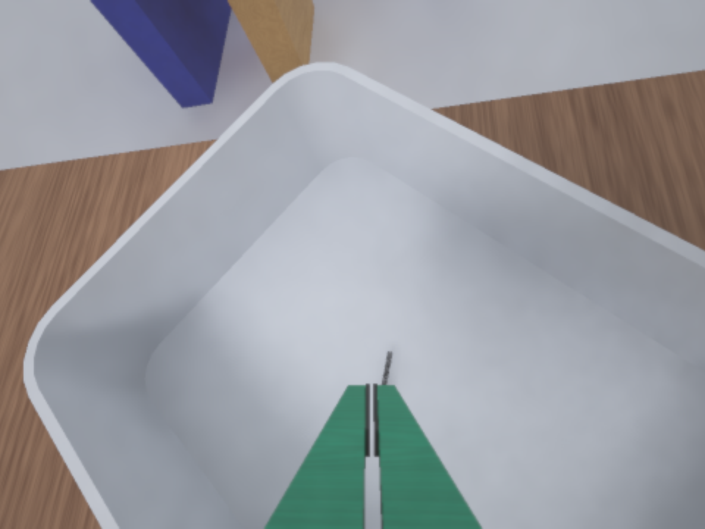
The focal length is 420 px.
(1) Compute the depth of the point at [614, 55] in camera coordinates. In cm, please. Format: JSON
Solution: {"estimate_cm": 104.8}
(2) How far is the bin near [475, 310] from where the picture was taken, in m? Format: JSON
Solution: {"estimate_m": 0.204}
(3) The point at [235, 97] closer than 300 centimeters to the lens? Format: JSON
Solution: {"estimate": true}
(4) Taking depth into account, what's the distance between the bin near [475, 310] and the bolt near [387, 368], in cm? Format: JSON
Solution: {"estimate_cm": 5.1}
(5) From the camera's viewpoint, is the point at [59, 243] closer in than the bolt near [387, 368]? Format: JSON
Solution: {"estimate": false}
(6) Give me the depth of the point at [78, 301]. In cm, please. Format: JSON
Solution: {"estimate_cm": 18.3}
